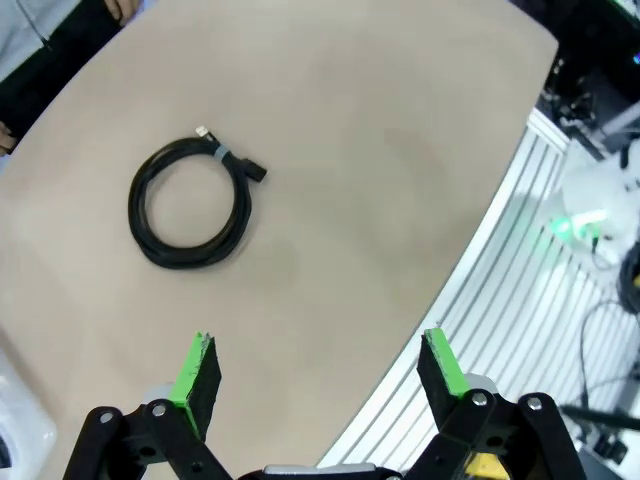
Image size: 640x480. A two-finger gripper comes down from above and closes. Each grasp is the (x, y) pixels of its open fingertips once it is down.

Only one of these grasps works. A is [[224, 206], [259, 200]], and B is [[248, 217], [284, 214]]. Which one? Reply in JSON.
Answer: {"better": "A", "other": "finger_hits_object"}

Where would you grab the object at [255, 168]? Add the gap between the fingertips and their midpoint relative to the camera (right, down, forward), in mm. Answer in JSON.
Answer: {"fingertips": [[212, 174], [236, 144]], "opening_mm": 46, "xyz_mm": [-112, -102, 411]}

